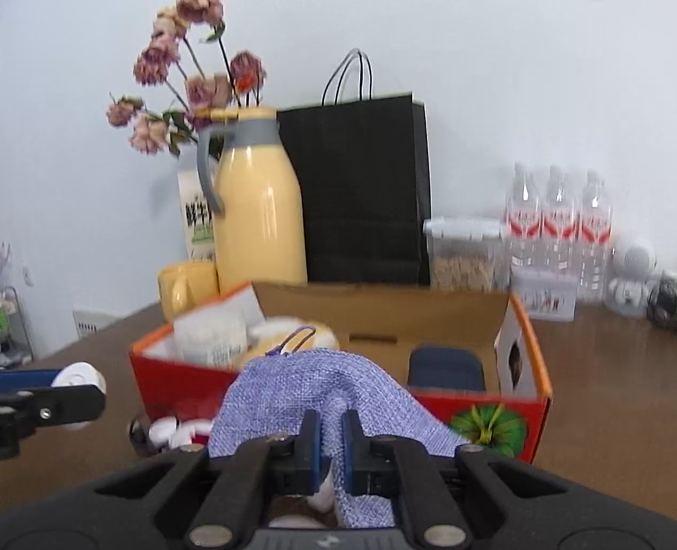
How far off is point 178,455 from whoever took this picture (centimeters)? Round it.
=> 8 centimeters
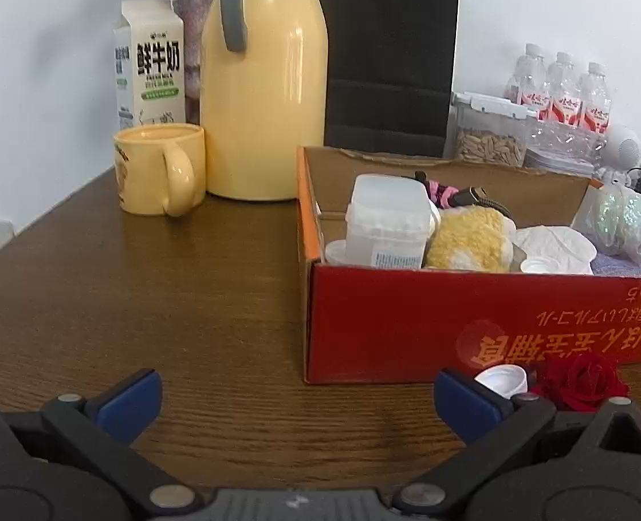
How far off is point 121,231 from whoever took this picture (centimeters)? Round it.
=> 36 centimeters
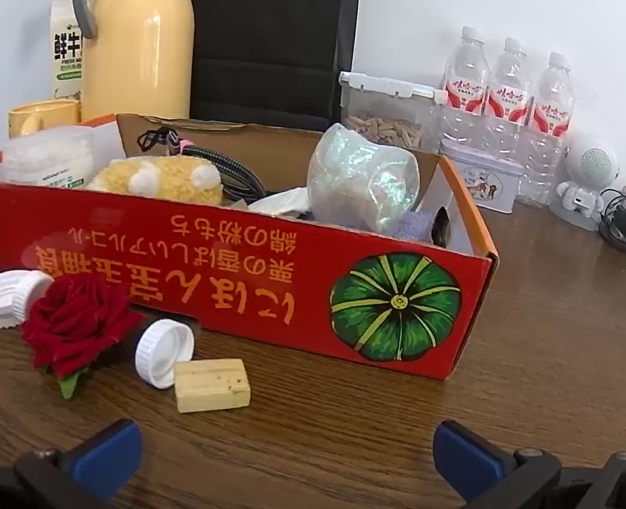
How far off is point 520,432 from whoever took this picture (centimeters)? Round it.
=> 19 centimeters
